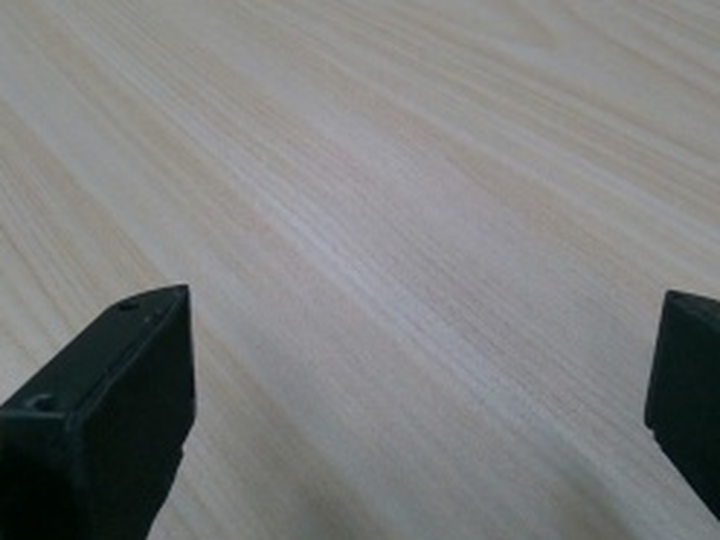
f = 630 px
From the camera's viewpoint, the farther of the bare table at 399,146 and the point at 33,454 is the bare table at 399,146.
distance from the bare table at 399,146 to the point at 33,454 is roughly 12.6 centimeters
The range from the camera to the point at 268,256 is 15.2 centimeters.
